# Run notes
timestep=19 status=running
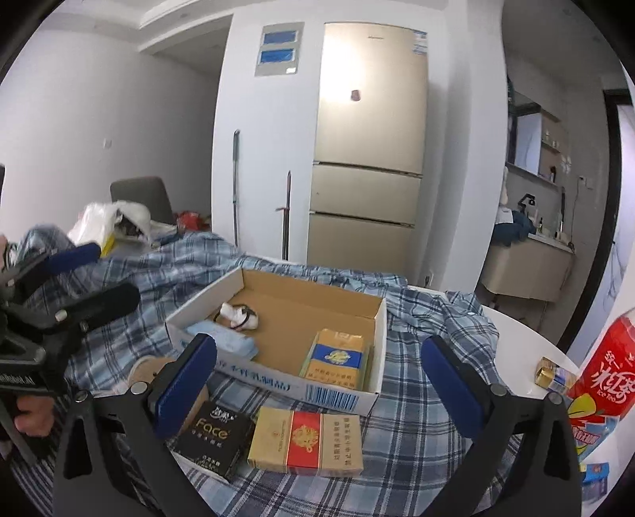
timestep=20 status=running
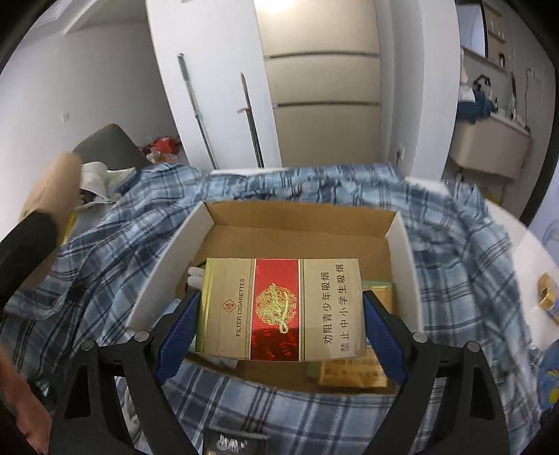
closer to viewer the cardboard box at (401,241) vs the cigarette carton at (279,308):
The cigarette carton.
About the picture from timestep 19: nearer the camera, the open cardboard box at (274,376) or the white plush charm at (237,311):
The open cardboard box.
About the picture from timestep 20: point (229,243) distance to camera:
25.7 cm.
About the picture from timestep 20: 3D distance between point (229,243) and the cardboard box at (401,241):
19.5 cm.
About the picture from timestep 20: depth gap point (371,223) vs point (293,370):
7.8 cm.
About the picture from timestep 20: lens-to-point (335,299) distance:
10.2 cm.
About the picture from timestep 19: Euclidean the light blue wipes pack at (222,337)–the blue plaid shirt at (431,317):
28.8 cm.
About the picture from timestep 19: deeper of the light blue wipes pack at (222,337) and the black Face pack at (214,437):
The light blue wipes pack.
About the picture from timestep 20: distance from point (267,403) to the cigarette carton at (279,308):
10.4 cm.
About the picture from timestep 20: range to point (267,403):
13.2 cm.
